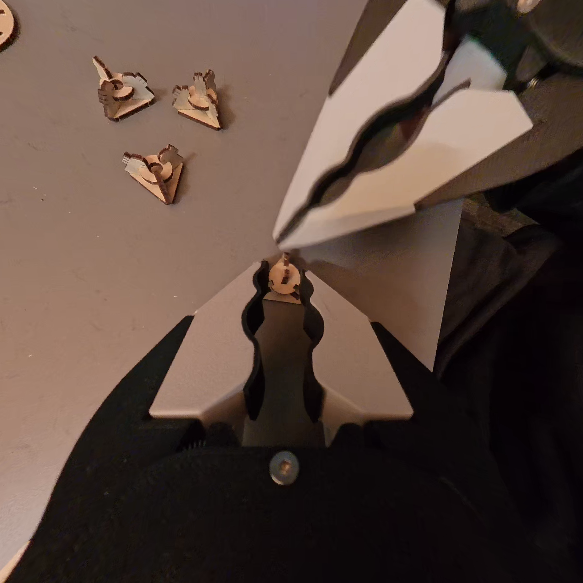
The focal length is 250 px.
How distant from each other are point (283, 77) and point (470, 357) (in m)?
0.28

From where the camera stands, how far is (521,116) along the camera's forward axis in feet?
0.28

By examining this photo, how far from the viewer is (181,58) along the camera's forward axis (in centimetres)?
17.5

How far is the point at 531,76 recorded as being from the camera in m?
0.08

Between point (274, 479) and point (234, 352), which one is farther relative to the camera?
point (234, 352)

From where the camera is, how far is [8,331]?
0.391 feet

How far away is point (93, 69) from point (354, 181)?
0.609 feet

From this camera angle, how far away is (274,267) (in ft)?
0.48

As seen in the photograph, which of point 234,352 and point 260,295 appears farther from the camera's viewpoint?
point 260,295

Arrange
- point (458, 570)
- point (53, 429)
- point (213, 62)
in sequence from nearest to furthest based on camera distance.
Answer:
point (458, 570)
point (53, 429)
point (213, 62)

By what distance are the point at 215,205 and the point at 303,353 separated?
104mm

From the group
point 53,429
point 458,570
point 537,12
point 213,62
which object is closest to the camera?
point 458,570

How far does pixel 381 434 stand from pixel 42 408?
0.15m

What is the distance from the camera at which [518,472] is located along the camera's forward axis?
6.48 inches

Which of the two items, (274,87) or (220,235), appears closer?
(220,235)

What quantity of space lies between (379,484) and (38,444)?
149 mm

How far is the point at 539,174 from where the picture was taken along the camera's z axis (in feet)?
0.58

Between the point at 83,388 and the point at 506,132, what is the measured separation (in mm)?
203

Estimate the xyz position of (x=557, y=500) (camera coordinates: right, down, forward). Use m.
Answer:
(0.152, 0.120, 0.145)

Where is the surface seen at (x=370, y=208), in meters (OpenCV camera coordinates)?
(0.033, -0.034, 0.106)

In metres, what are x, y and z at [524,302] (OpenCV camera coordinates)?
(0.214, 0.010, 0.235)

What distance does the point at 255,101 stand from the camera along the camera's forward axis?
0.590 ft

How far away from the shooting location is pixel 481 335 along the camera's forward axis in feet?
0.79
